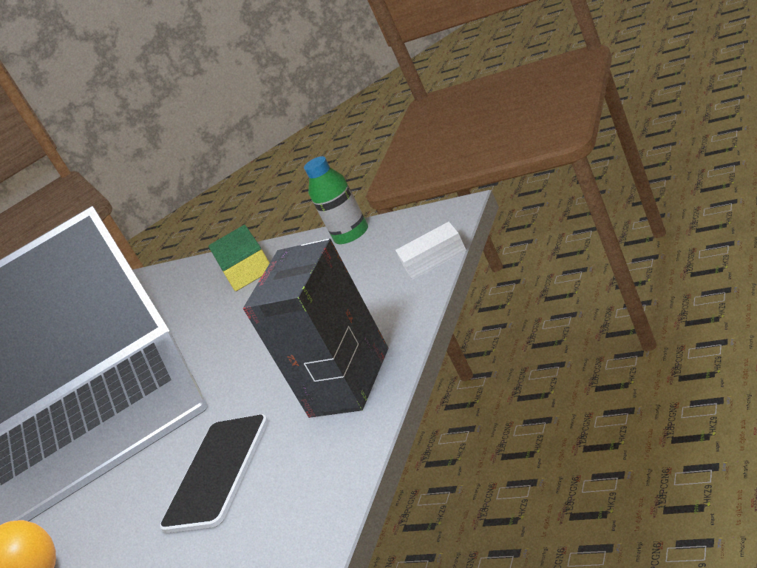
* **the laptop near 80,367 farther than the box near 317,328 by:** 0.33 meters.
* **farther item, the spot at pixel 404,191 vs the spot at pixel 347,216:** The spot at pixel 404,191.
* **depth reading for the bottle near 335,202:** 1.37 meters.
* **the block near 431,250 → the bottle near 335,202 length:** 0.18 meters.
